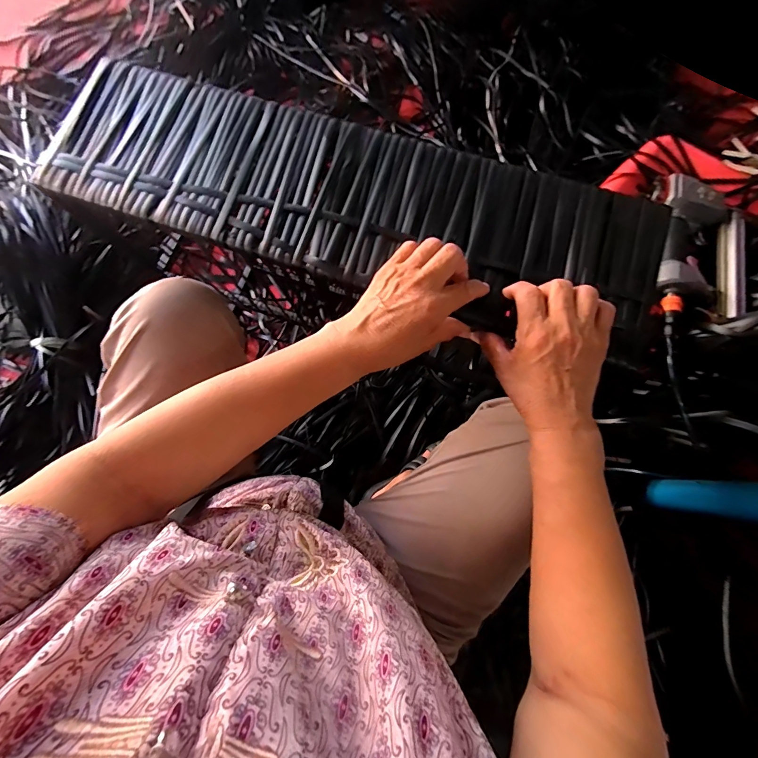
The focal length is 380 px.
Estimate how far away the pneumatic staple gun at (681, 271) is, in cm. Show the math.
Endpoints: (670, 175), (738, 318)
Physical size ≈ 25.0 cm
Apparent size = √((738 - 670)² + (318 - 175)²) = 158 px
Distance from the camera = focal length × physical size / apparent size = 380 × 25.0 / 158 = 60.1 cm
